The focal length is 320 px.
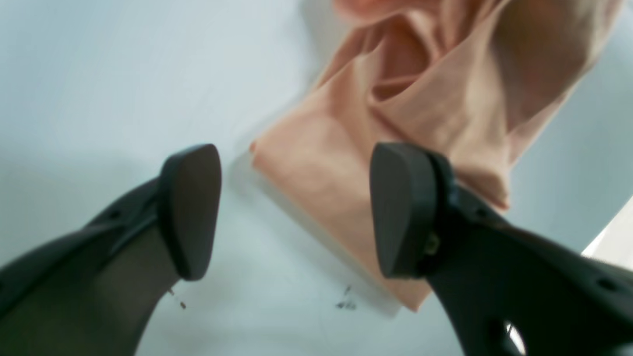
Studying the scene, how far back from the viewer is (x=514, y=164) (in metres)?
0.23

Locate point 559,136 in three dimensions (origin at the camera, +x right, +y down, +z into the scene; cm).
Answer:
(17.9, -3.1, 23.9)

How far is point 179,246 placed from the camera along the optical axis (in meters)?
0.08

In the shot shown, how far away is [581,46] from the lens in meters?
0.20

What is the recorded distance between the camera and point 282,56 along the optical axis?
213mm

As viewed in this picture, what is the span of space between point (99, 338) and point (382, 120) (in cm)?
18.3

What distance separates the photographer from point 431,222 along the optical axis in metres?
0.08

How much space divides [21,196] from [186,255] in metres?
0.21

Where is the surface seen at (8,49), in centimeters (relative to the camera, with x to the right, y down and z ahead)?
(-21.1, -8.8, 20.6)

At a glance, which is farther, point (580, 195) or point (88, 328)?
point (580, 195)

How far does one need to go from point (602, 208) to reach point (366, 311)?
0.635ft

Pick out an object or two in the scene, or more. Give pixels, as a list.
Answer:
- T-shirt [420,86]

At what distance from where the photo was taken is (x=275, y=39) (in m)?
0.21

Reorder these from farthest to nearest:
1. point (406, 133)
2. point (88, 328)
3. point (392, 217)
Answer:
point (406, 133)
point (392, 217)
point (88, 328)

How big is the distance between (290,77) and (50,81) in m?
0.16

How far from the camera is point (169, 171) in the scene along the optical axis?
8.4 cm

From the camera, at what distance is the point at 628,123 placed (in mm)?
240

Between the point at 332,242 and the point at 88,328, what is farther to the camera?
the point at 332,242
